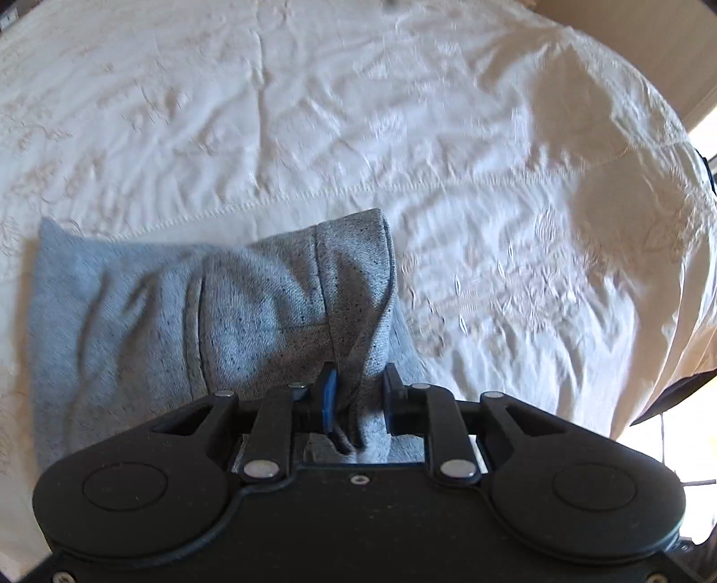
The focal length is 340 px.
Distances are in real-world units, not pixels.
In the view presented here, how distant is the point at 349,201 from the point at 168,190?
171mm

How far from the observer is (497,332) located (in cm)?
27.8

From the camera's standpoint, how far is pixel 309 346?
6.13 inches

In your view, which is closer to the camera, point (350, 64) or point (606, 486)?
point (606, 486)

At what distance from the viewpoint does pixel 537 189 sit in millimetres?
360

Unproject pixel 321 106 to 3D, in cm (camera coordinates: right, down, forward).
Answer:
(-4.4, -20.9, 33.4)

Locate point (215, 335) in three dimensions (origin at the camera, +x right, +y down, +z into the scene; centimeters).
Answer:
(-7.6, 2.3, 16.1)

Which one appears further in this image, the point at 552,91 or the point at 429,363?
the point at 552,91

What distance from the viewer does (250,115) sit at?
0.31 m

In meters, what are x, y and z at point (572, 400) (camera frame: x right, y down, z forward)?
(0.215, 0.112, 0.277)

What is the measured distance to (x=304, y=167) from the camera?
0.30 metres

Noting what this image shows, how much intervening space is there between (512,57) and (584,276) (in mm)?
419

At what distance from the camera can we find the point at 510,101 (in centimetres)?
42.0

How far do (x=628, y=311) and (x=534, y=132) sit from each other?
0.933 feet

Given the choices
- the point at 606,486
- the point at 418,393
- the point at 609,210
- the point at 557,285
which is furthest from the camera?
the point at 609,210

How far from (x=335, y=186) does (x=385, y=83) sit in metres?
0.20

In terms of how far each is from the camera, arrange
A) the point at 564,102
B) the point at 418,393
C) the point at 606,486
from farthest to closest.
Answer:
the point at 564,102
the point at 418,393
the point at 606,486

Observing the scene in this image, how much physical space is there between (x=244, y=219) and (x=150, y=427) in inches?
8.88

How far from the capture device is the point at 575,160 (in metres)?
0.38

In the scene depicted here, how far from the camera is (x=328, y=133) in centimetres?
32.0

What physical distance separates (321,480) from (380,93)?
0.42 meters

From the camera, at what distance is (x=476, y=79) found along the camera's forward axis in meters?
0.43

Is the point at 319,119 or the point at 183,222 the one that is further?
the point at 319,119
